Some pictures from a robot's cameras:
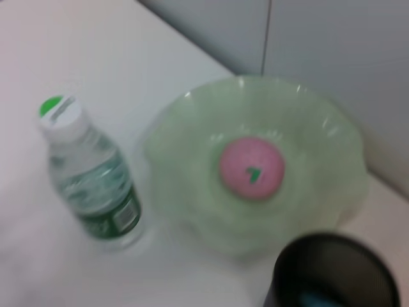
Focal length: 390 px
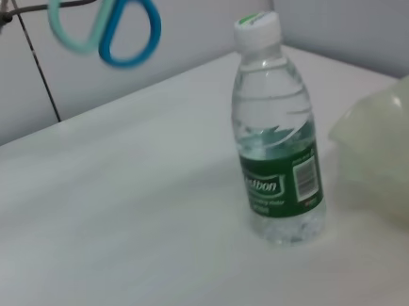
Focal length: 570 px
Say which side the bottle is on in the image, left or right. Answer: Right
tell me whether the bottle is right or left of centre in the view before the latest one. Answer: Left
